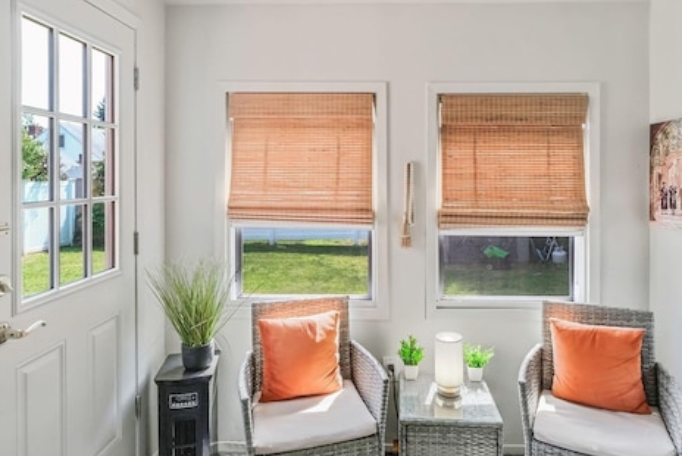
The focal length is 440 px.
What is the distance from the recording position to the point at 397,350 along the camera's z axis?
253cm

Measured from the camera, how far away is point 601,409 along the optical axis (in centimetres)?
197

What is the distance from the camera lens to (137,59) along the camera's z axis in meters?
2.26

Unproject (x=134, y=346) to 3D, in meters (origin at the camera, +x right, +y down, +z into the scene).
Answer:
(-1.01, 0.58, 2.27)

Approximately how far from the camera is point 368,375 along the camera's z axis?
7.14ft

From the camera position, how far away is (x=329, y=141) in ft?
8.27

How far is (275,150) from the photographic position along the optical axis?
255 centimetres

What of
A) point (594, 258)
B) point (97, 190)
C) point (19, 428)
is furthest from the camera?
point (594, 258)

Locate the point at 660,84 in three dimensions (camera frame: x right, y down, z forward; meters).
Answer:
(1.72, -0.77, 2.27)

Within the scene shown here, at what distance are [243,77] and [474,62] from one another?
1311 millimetres

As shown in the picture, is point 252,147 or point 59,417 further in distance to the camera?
point 252,147

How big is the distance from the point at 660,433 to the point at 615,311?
0.58 metres

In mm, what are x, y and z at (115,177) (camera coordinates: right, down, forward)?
(-1039, -238, 2130)

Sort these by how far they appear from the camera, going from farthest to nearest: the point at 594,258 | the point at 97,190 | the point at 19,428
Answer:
the point at 594,258, the point at 97,190, the point at 19,428

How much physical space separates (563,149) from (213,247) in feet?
6.77

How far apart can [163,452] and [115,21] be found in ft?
6.53

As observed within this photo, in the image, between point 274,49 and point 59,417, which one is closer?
point 59,417

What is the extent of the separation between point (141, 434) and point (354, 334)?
120 centimetres

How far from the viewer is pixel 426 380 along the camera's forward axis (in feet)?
7.68

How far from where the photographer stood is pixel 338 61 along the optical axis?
2501mm

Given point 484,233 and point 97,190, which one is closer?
point 97,190

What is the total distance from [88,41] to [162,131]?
722 millimetres

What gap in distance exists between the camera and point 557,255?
8.30 ft
